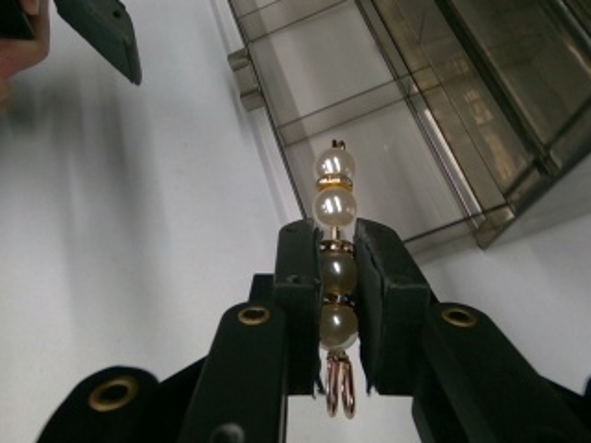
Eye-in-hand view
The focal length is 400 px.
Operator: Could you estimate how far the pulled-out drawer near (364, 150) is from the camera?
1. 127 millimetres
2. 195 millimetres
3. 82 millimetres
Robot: 2.
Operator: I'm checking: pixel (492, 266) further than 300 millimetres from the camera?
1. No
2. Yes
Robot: 1.
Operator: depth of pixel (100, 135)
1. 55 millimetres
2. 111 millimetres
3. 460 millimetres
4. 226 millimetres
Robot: 4.
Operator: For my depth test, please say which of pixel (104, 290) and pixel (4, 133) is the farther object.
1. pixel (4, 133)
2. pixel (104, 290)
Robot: 1.
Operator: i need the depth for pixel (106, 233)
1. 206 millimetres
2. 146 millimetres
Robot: 1.
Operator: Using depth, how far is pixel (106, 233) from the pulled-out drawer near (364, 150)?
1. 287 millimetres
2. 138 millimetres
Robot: 2.
